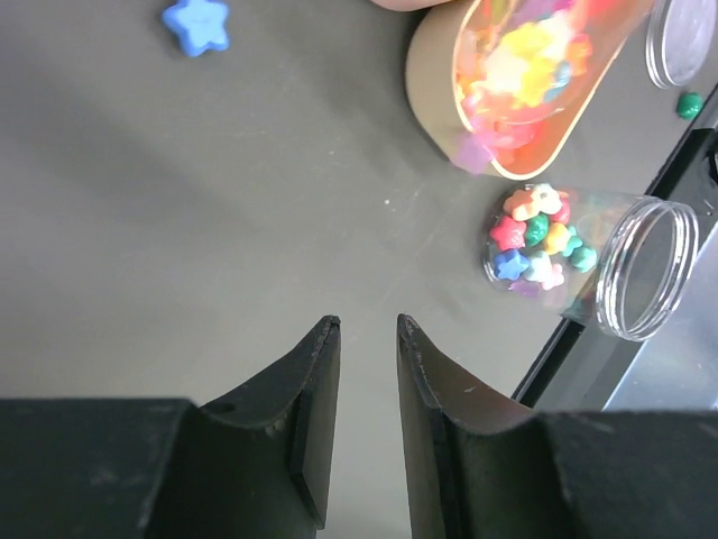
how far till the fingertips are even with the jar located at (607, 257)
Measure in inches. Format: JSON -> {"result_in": 3.1}
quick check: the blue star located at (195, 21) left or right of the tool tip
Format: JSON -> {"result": "left"}
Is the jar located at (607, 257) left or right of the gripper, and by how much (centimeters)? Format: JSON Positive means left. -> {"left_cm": -13.1}
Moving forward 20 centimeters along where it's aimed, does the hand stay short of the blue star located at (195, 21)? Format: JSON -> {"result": false}
